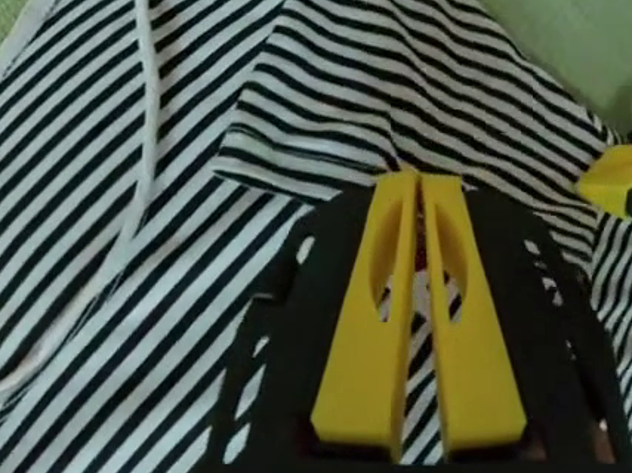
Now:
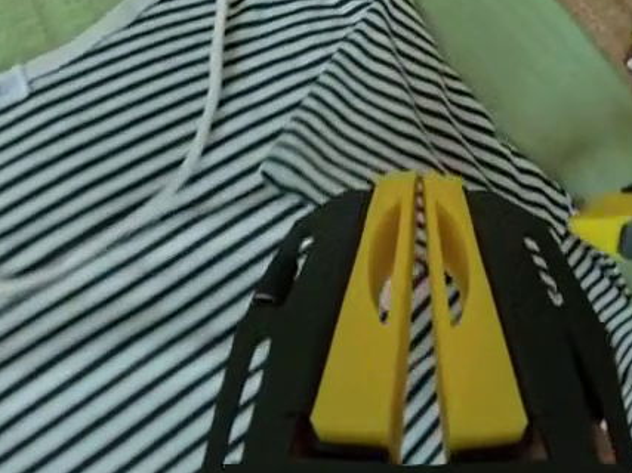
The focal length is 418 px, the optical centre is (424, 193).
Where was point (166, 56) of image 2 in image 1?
[88, 57]
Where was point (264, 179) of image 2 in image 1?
[236, 185]
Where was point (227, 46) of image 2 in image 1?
[157, 22]
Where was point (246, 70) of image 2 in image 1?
[188, 44]
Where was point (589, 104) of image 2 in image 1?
out of view
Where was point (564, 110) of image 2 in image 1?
[598, 6]
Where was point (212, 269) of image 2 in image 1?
[198, 316]
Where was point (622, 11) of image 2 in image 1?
out of view
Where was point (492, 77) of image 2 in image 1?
out of view
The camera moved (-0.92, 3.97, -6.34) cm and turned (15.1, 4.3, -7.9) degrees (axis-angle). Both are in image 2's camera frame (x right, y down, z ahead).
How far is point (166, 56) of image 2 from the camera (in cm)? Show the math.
In image 1: (88, 57)
Lens distortion: too large to triangulate
Depth by eye ~ 23.2 cm
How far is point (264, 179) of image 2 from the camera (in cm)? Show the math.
In image 1: (236, 185)
Lens distortion: too large to triangulate
Depth by eye ~ 23.7 cm
